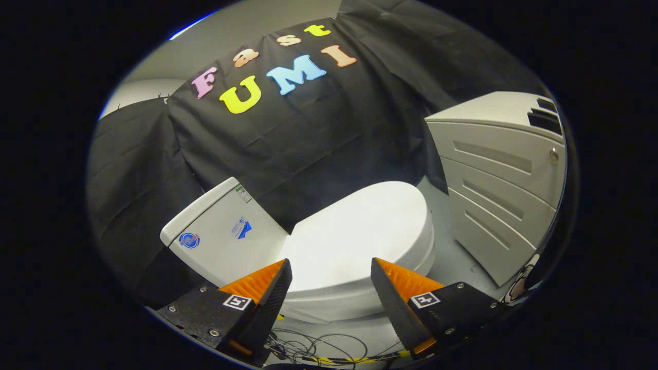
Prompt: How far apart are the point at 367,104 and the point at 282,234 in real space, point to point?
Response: 951 mm.

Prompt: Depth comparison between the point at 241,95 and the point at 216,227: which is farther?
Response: The point at 241,95.

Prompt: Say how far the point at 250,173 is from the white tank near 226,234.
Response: 759 mm.

